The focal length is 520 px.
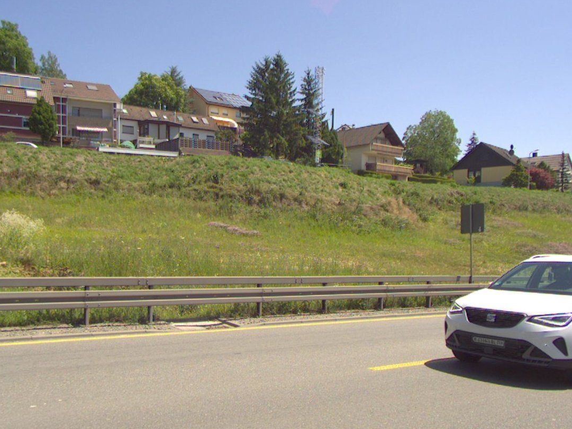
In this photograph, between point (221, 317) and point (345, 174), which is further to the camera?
point (345, 174)

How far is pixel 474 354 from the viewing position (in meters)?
8.04

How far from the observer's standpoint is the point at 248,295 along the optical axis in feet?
36.9

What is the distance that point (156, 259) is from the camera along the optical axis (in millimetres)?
14460

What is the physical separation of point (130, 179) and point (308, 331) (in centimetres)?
3513

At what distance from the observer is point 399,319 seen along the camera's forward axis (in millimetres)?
11899

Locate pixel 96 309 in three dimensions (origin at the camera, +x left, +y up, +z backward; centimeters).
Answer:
(369, -178, -969)

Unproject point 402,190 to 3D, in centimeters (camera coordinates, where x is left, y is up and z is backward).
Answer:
(-1150, 224, -5568)

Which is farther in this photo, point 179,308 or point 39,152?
point 39,152

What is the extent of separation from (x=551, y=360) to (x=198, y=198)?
32.8m

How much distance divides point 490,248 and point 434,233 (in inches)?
195

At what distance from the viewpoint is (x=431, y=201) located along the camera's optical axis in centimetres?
6011

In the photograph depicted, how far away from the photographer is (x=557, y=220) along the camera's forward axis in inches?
2482

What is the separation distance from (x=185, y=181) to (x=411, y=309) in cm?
3137

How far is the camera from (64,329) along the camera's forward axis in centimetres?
812

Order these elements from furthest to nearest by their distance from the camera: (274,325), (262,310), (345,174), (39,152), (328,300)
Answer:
(345,174) > (39,152) > (328,300) > (262,310) > (274,325)

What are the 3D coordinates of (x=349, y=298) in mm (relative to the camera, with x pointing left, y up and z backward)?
(-1633, -2133, -14055)

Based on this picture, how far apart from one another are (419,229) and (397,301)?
1141 inches

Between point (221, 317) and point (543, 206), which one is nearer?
point (221, 317)

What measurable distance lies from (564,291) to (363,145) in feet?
243

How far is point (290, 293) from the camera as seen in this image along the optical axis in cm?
1204

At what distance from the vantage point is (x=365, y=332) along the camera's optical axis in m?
9.67

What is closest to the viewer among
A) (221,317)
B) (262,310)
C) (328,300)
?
(221,317)
